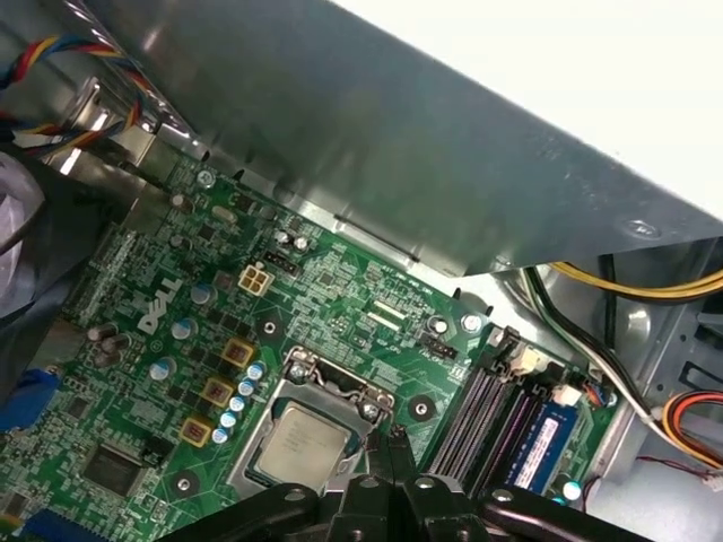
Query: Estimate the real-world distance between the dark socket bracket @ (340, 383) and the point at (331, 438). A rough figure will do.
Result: 23 millimetres
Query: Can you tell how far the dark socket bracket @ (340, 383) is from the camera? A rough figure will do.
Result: 194 millimetres
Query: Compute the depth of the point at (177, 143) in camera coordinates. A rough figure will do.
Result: 203 millimetres
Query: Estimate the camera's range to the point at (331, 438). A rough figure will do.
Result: 189 millimetres
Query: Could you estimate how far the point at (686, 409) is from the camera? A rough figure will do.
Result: 180 millimetres
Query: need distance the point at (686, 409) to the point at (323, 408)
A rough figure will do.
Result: 149 millimetres
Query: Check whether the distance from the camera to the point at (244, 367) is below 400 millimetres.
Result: Yes
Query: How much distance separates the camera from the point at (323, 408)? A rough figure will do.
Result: 190 millimetres
